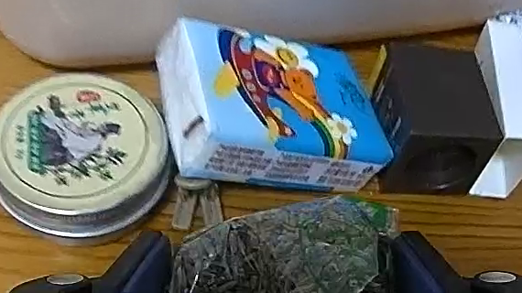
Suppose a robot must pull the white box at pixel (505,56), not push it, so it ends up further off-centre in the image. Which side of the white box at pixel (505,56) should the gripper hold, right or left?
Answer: right
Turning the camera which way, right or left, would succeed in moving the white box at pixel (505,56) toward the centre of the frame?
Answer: right
